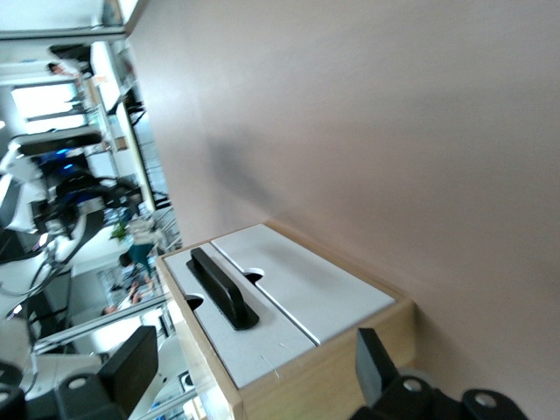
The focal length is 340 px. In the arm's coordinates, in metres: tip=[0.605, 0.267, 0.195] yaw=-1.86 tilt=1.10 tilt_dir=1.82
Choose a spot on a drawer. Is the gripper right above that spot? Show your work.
Drawer: at (232, 349)
Spot straight below the gripper: (495, 215)
Offset right in the image ≈ -0.095 m
Offset up in the image ≈ -0.143 m
Image right, in the arm's axes = (cos(yaw), sin(yaw)) = (cos(-1.86), sin(-1.86)) = (-0.285, -0.958)
Image up, in the arm's axes = (-sin(yaw), cos(yaw)) = (0.958, -0.285)
Move = offset right × image right + offset up × image up = -0.095 × (-0.285, -0.958) + (-0.143) × (0.958, -0.285) = (-0.110, 0.132) m
New position = tip + move = (0.605, 0.267) + (-0.110, 0.132) = (0.495, 0.399) m
Distance to move = √((-0.110)² + 0.132²) = 0.172 m
Lined up (within 0.02 m)? 0.172 ≥ 0.02, so no
